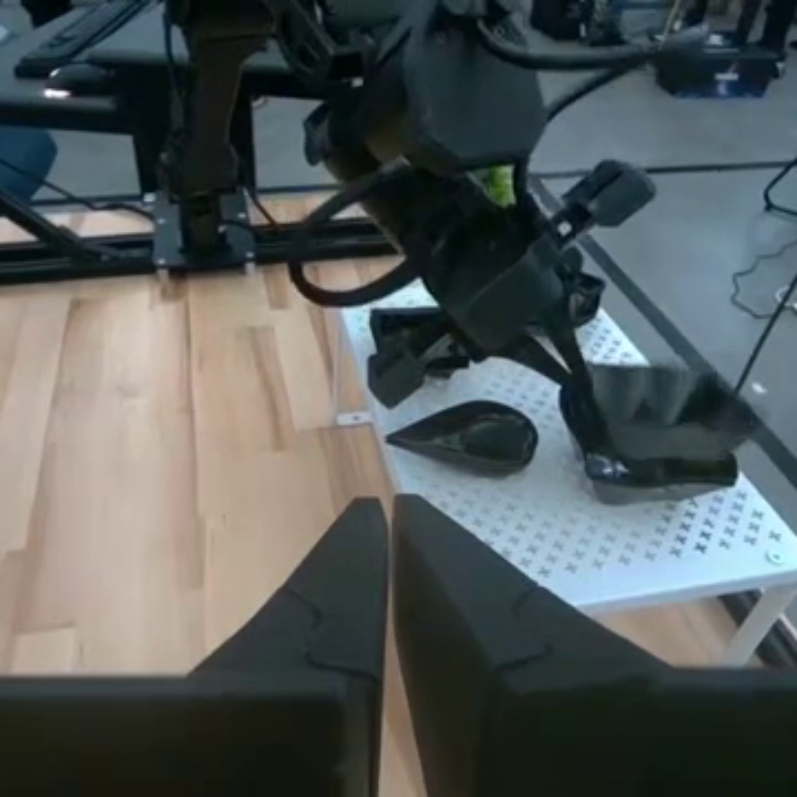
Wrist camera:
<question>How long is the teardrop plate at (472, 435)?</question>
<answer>about 71 mm</answer>
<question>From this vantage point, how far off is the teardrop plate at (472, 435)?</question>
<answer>about 448 mm</answer>
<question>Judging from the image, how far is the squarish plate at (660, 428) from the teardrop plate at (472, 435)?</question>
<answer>about 110 mm</answer>
